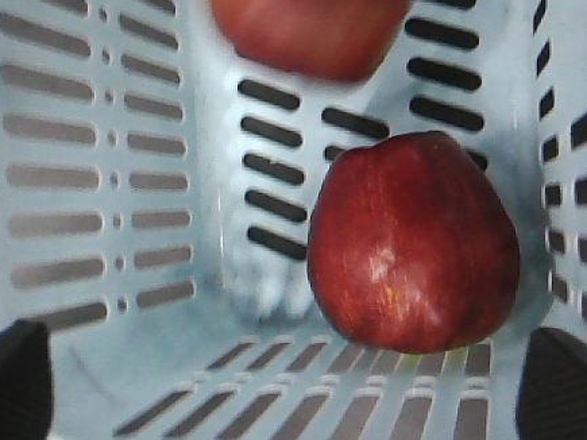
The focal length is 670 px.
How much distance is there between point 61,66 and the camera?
0.227 m

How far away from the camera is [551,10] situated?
226mm

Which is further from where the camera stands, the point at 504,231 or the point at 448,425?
the point at 504,231

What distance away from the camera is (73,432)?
0.658 feet

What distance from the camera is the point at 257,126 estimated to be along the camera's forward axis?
12.47 inches

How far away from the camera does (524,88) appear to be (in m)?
0.289

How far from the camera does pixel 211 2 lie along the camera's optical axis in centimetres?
25.2

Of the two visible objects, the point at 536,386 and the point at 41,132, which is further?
the point at 41,132

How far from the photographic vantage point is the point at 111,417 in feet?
0.690

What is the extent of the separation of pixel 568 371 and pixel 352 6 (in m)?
0.164

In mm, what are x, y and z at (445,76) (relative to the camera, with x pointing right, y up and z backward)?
(68, 64, -295)

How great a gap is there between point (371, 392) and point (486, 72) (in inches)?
5.95

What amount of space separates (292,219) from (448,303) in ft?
0.329

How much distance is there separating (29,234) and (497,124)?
0.639 feet

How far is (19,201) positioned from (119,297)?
0.058m

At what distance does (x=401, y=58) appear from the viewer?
30.1 cm

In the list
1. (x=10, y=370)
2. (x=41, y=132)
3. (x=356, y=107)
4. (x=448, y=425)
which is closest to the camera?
(x=10, y=370)

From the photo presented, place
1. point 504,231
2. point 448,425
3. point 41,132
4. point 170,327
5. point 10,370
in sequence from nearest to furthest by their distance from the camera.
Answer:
point 10,370
point 448,425
point 41,132
point 504,231
point 170,327

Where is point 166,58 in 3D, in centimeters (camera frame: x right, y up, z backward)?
(-5.6, 7.1, -29.4)

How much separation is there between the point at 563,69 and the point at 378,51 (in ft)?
0.215

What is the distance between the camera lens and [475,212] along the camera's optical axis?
0.783ft

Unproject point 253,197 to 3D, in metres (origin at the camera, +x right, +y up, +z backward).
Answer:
(-0.019, 0.011, -0.317)

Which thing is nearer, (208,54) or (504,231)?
(504,231)
